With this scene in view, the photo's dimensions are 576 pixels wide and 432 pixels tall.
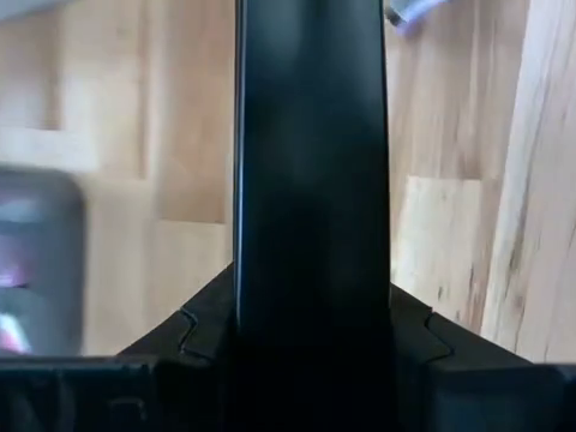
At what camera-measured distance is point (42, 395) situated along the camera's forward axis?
3.3cm

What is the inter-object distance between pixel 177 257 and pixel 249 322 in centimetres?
14.6

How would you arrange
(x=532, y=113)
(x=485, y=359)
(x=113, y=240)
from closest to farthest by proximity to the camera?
1. (x=485, y=359)
2. (x=532, y=113)
3. (x=113, y=240)

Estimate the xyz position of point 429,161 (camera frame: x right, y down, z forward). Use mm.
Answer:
(68, -26, 193)

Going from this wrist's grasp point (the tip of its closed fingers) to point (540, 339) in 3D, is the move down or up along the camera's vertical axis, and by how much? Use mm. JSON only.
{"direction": "down", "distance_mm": 41}

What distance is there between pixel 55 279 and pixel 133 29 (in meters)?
0.14

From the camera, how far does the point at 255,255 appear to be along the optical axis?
7.2 cm

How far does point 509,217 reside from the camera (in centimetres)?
19.4

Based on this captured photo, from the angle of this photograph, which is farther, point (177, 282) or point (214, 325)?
point (177, 282)

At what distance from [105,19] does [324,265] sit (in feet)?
0.63

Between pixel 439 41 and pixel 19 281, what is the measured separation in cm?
23.4

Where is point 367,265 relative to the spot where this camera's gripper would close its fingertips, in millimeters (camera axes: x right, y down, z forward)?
(13, -11, -36)

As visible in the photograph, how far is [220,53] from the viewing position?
0.19m

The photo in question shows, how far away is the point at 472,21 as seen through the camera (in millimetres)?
184

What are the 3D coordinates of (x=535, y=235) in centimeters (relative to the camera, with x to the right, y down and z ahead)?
(11.8, 1.0, 19.5)

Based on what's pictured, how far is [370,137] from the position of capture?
0.246 feet

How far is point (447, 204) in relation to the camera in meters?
0.20

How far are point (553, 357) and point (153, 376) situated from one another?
0.23m

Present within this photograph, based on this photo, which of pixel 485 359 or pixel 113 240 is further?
pixel 113 240

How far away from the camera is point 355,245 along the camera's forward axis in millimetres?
74

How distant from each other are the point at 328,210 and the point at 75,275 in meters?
0.19

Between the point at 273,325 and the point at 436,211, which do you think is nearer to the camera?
the point at 273,325

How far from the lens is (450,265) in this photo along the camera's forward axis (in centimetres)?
19.9

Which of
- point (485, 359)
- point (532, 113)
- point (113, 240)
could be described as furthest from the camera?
point (113, 240)

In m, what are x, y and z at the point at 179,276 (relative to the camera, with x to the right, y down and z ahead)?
(-0.060, 0.033, 0.208)

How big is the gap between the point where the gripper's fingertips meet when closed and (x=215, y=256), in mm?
104

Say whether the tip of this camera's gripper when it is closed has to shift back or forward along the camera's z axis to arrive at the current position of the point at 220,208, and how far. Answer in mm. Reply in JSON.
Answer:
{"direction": "forward", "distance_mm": 92}
